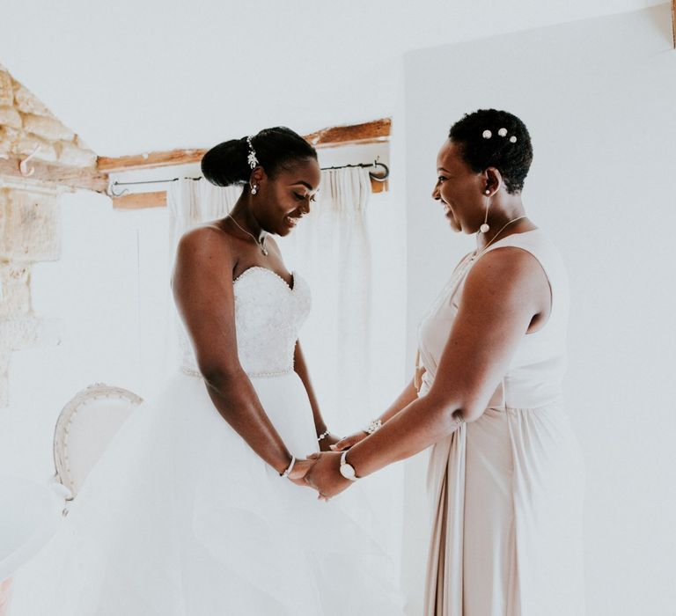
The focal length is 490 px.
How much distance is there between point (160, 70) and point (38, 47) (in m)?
0.51

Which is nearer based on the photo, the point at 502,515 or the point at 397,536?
the point at 502,515

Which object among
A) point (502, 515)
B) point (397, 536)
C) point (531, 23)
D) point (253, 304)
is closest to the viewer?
point (502, 515)

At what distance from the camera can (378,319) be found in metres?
2.38

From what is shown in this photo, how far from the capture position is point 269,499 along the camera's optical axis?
121cm

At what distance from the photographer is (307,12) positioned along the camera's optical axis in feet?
5.65

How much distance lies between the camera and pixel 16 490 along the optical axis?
1.36m

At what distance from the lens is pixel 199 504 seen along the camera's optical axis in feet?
3.80

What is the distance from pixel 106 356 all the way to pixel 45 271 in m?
0.65

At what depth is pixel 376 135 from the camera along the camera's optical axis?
2.19 meters

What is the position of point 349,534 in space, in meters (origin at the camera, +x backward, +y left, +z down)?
(-1.29, -0.03, 0.60)

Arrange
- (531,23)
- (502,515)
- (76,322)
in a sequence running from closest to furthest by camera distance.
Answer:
(502,515), (531,23), (76,322)

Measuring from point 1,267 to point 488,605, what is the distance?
2296 millimetres

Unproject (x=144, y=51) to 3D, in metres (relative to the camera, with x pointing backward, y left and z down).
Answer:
(-1.99, 0.79, -1.04)

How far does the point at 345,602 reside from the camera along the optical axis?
122 centimetres

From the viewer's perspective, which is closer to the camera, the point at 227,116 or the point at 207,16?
the point at 207,16

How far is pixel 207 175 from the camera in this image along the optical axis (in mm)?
1437

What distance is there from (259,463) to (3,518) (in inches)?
29.9

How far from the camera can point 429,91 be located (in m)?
1.76

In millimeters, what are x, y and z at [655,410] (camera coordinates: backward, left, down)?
(-1618, -1049, 339)

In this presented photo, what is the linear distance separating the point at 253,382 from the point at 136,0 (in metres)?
1.47

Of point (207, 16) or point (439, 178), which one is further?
point (207, 16)

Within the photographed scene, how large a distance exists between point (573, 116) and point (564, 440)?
3.66ft
